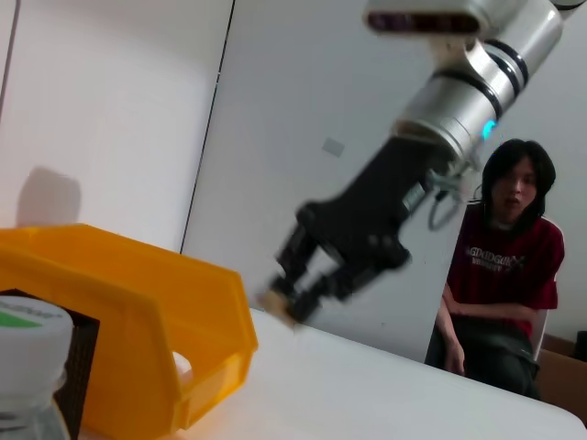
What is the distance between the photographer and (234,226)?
834 millimetres

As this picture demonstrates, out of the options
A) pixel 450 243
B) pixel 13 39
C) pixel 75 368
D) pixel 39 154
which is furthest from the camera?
pixel 450 243

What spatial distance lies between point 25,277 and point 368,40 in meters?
0.539

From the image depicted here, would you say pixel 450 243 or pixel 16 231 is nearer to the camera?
pixel 16 231

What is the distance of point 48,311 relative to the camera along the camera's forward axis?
0.557 ft

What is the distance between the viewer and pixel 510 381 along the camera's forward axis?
1.607 meters

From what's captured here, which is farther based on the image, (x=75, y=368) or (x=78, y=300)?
(x=78, y=300)

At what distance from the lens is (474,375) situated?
167.7 centimetres

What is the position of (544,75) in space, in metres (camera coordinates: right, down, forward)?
(1.053, -0.603, 2.316)

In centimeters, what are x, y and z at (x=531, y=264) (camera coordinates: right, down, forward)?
(73.8, 12.8, 170.7)

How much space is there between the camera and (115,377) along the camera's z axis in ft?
1.335

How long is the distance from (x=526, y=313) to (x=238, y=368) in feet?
4.839

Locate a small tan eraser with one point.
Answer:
(276, 303)

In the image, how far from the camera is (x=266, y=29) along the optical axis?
2.623ft

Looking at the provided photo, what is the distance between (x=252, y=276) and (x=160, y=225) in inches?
6.10

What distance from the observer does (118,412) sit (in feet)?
1.346

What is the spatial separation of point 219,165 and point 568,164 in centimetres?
196.2

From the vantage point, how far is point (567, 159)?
91.72 inches
